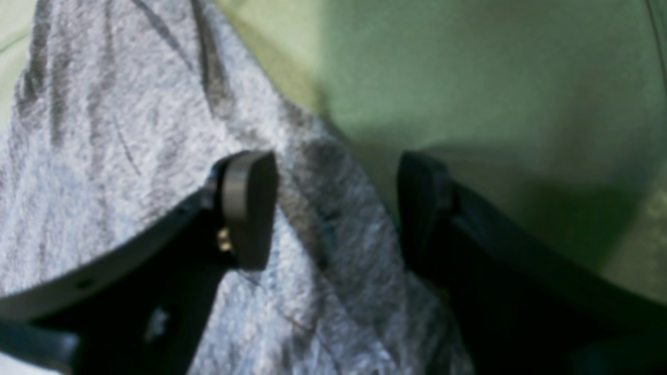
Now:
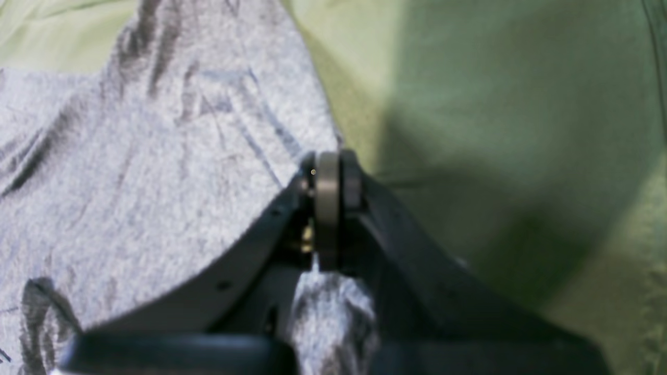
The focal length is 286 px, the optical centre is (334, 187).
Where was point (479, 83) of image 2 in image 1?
[429, 77]
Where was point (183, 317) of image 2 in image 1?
on the gripper
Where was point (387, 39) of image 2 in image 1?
[306, 32]
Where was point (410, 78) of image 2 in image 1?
[341, 82]
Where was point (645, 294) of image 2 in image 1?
hidden
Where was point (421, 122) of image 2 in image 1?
[363, 140]
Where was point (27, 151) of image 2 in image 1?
out of view
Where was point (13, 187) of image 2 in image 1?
out of view
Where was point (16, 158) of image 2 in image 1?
out of view
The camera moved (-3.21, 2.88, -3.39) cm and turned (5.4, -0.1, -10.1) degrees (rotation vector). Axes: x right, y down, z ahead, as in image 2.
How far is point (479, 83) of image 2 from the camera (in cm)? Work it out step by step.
Match in image 1: (429, 77)
Lens distortion: small
Corrected for the turn = (429, 77) rotated by (-5.4, 0.1, 10.1) degrees = (442, 124)
Parallax in y = 124 - 83 = 41 px
Pixels from centre = 124 - 187 = -63 px
Depth = (focal length * move down - pixels from centre * move ahead) / parallax = (286 * 2.88 - (-63) * (-3.39)) / 41 = (823.68 - 213.57) / 41 = 610.11 / 41 = 14.9 cm
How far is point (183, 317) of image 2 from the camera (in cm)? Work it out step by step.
Match in image 1: it moves with the camera, so can't triangulate
Depth by eye ~ 5.0 cm
